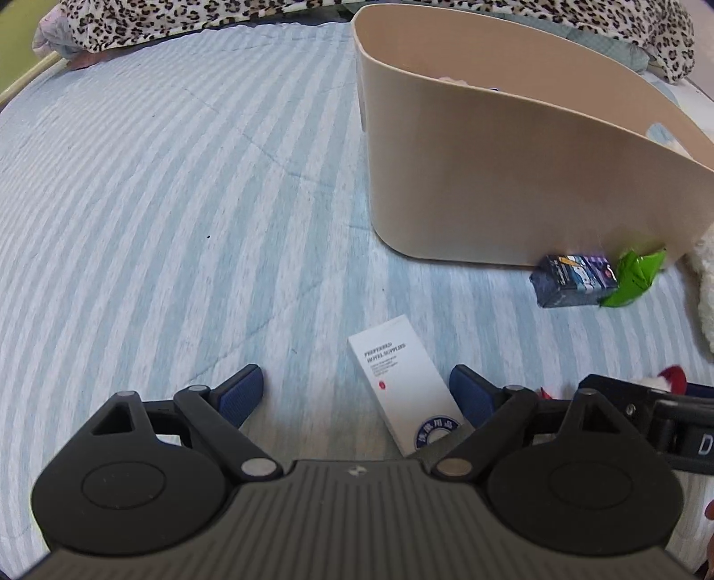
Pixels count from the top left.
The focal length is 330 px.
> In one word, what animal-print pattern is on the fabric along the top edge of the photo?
Leopard
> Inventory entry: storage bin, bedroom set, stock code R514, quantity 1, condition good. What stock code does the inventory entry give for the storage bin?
Stock code R514
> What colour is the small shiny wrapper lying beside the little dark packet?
The shiny wrapper is green.
> What's the z-distance of the striped bedsheet at pixel (156, 201) from the camera?
8.0 inches
> checking depth order, pixel (79, 274) or the beige bin at pixel (491, 179) nearer the camera?
the beige bin at pixel (491, 179)
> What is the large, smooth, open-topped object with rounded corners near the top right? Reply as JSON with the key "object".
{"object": "bin"}
